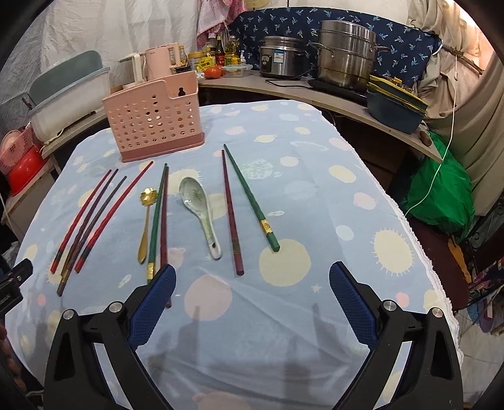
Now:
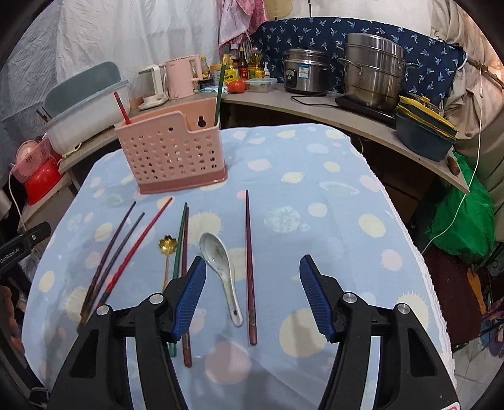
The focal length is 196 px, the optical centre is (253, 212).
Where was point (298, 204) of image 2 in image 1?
[271, 157]
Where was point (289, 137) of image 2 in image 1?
[262, 110]
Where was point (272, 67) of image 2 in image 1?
[248, 55]
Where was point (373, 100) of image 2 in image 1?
[346, 81]
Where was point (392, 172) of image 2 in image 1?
[365, 146]
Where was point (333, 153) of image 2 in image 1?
[304, 121]
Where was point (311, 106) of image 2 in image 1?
[285, 87]
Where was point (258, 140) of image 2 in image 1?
[233, 113]
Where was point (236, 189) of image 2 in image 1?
[212, 150]
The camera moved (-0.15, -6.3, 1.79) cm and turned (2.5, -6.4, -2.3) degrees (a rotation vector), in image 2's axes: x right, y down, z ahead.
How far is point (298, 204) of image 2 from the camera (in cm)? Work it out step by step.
In image 1: (271, 157)
Lens distortion: small
Without the rotation = (271, 157) rotated by (-2.5, 6.4, 2.3) degrees = (295, 166)
Parallax in y = 166 - 204 = -38 px
Pixels from centre = 166 - 212 = -46 px
Depth = (focal length * move down - pixels from centre * move ahead) / parallax = (196 * (-6.3) - (-46) * 1.79) / (-38) = (-1234.8 - (-82.34)) / (-38) = -1152.46 / (-38) = 30.3 cm
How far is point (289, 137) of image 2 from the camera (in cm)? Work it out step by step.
In image 1: (262, 110)
Lens distortion: too large to triangulate
Depth by eye ~ 45.9 cm
